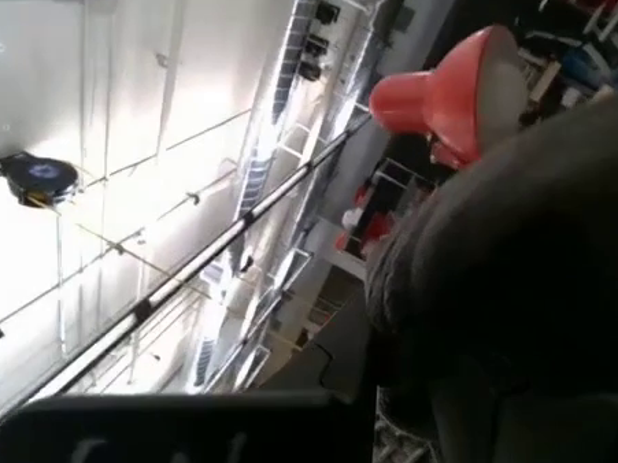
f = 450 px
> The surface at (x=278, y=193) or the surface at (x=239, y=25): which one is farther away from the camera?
the surface at (x=278, y=193)
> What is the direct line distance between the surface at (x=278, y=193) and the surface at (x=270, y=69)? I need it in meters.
roughly 1.13 m
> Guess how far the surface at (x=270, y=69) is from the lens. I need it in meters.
roughly 4.06 m
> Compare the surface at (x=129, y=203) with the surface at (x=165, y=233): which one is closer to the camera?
the surface at (x=129, y=203)
